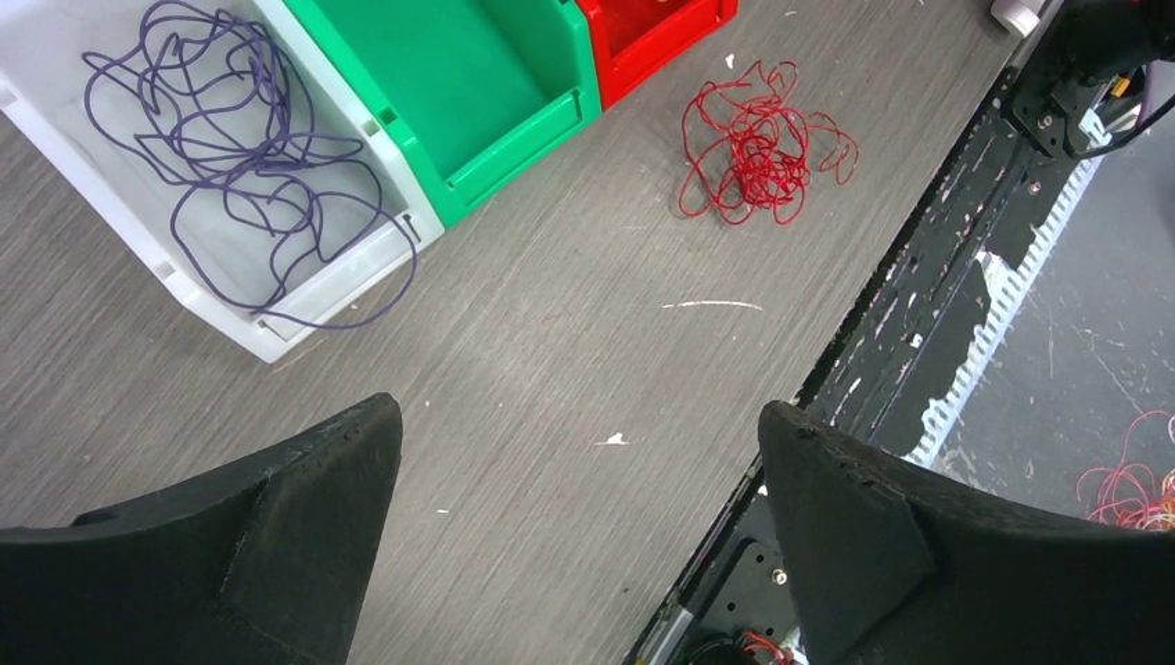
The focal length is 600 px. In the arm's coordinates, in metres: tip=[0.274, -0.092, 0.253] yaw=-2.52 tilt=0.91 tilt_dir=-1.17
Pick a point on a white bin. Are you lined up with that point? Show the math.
White bin: at (50, 28)
Going straight down, the gripper lands at: (482, 365)
Offset right in the picture ~ -0.197 m
Offset up in the picture ~ 0.156 m
Picture right, in the arm's axes = (cos(yaw), sin(yaw)) = (cos(-2.52), sin(-2.52)) = (-0.813, -0.582)
Picture up, in the arm's axes = (-sin(yaw), cos(yaw)) = (0.582, -0.813)
Move = offset right * picture right + offset up * picture up = -0.197 * (-0.813, -0.582) + 0.156 * (0.582, -0.813) = (0.251, -0.012) m
New position = tip + move = (0.274, -0.092) + (0.251, -0.012) = (0.525, -0.104) m
Distance to move = sqrt(0.251**2 + (-0.012)**2) = 0.251 m
Lined up (within 0.02 m)? 0.251 >= 0.02, so no
